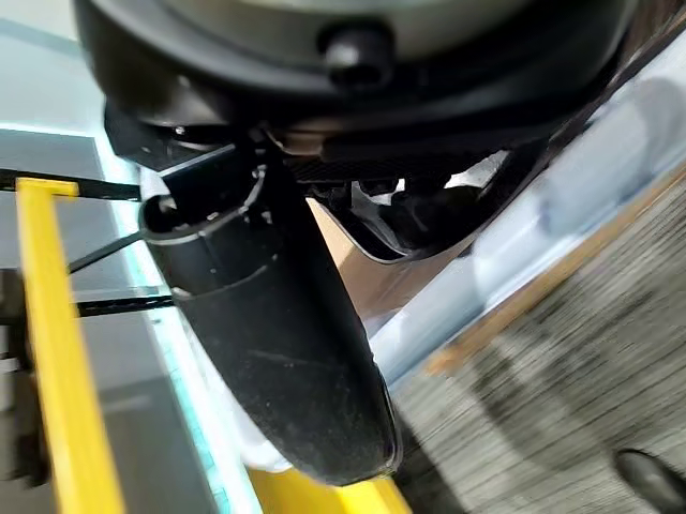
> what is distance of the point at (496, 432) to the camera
68.1 cm
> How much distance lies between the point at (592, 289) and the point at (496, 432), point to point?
34.5 cm
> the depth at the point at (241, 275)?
5.7 cm
